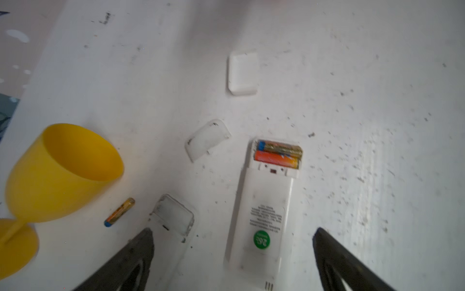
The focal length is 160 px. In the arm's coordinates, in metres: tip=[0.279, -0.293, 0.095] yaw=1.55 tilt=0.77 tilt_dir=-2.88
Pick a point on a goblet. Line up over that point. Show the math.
Goblet: at (63, 171)
Going straight down, the gripper lands at: (247, 217)
Offset right in the picture ≈ -0.165 m
Offset up in the picture ≈ 0.041 m
Picture right, in the arm's axes = (cos(yaw), sin(yaw)) = (cos(1.55), sin(1.55)) = (0.021, 1.000)
Picture up, in the arm's axes = (-sin(yaw), cos(yaw)) = (-1.000, 0.021)
Move = offset right · picture right + offset up · picture up = -0.165 · (0.021, 1.000) + 0.041 · (-1.000, 0.021) = (-0.044, -0.164) m
Target = tip + move = (0.279, -0.293) + (-0.044, -0.164) = (0.235, -0.457) m
Length of the move = √((-0.044)² + (-0.164)²) = 0.170 m
Lined up before the move (within 0.02 m)? 0.170 ≥ 0.02, so no
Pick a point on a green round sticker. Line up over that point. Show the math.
Green round sticker: at (261, 239)
Going straight down, the gripper lands at: (247, 217)
Offset right in the picture ≈ 0.012 m
Offset up in the picture ≈ -0.017 m
Picture right, in the arm's axes = (cos(yaw), sin(yaw)) = (cos(1.55), sin(1.55)) = (0.021, 1.000)
Picture up, in the arm's axes = (-sin(yaw), cos(yaw)) = (-1.000, 0.021)
Move = offset right · picture right + offset up · picture up = 0.012 · (0.021, 1.000) + (-0.017) · (-1.000, 0.021) = (0.017, 0.012) m
Target = tip + move = (0.279, -0.293) + (0.017, 0.012) = (0.296, -0.281) m
Length of the move = √(0.017² + 0.012²) = 0.021 m
Lined up before the move (within 0.02 m)? 0.021 ≥ 0.02, so no
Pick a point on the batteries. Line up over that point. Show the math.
Batteries: at (278, 154)
Going straight down, the gripper lands at: (247, 217)
Offset right in the picture ≈ 0.032 m
Offset up in the picture ≈ 0.057 m
Picture right, in the arm's axes = (cos(yaw), sin(yaw)) = (cos(1.55), sin(1.55)) = (0.021, 1.000)
Picture up, in the arm's axes = (-sin(yaw), cos(yaw)) = (-1.000, 0.021)
Move = offset right · picture right + offset up · picture up = 0.032 · (0.021, 1.000) + 0.057 · (-1.000, 0.021) = (-0.056, 0.033) m
Target = tip + move = (0.279, -0.293) + (-0.056, 0.033) = (0.223, -0.260) m
Length of the move = √((-0.056)² + 0.033²) = 0.065 m
Lined up before the move (within 0.02 m)? 0.065 ≥ 0.02, so no
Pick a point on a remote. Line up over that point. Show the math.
Remote: at (261, 216)
Going straight down, the gripper lands at: (247, 217)
Offset right in the picture ≈ 0.013 m
Offset up in the picture ≈ 0.001 m
Picture right, in the arm's axes = (cos(yaw), sin(yaw)) = (cos(1.55), sin(1.55)) = (0.021, 1.000)
Picture up, in the arm's axes = (-sin(yaw), cos(yaw)) = (-1.000, 0.021)
Move = offset right · picture right + offset up · picture up = 0.013 · (0.021, 1.000) + 0.001 · (-1.000, 0.021) = (-0.001, 0.013) m
Target = tip + move = (0.279, -0.293) + (-0.001, 0.013) = (0.278, -0.280) m
Length of the move = √((-0.001)² + 0.013²) = 0.013 m
Lined up before the move (within 0.02 m)? 0.013 < 0.02, so yes
